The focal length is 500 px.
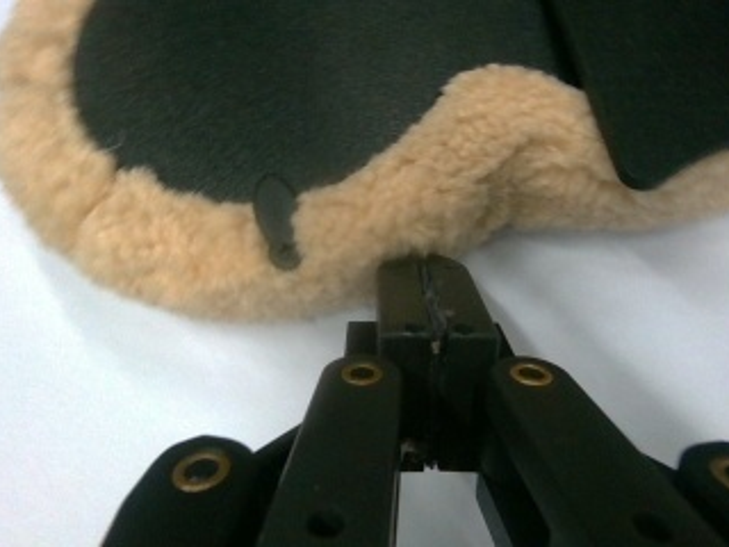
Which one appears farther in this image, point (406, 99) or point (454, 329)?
point (406, 99)

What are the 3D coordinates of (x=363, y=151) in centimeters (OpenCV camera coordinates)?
(0.0, -2.6, 10.4)

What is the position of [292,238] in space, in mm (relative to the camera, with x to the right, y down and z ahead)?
(-15, -7, 105)

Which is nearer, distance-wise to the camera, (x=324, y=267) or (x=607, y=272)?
(x=324, y=267)

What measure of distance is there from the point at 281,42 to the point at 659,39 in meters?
0.08

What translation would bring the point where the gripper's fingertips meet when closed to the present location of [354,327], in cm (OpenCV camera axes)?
(-1.2, 0.4, -1.7)

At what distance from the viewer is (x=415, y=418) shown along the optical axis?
0.08 m

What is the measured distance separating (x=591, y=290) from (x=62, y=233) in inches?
5.53

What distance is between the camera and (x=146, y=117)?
11.7cm

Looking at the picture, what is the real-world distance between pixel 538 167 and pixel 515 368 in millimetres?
46

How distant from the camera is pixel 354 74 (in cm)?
10.7

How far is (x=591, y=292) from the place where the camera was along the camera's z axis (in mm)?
139

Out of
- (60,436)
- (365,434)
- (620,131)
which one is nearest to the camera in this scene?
(365,434)

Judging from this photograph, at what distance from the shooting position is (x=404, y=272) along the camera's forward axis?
0.325 feet

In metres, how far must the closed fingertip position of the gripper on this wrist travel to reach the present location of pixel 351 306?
0.02

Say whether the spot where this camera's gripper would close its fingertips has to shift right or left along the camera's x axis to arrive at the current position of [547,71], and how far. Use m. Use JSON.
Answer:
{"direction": "right", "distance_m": 0.027}

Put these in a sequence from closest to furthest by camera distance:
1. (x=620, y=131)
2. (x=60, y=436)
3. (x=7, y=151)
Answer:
(x=620, y=131) → (x=7, y=151) → (x=60, y=436)

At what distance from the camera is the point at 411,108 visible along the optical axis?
0.10 meters

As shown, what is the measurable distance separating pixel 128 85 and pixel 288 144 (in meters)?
0.04

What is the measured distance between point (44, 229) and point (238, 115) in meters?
0.06

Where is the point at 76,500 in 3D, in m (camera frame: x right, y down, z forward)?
(-0.084, 0.066, 0.144)

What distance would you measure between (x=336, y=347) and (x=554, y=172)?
0.246 ft

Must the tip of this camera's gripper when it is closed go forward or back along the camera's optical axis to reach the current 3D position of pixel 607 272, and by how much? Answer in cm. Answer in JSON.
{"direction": "forward", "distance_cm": 2.8}

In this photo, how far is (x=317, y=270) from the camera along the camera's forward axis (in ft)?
0.36

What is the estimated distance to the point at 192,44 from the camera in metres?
0.12

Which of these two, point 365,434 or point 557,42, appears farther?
point 557,42

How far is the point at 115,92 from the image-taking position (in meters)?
0.12
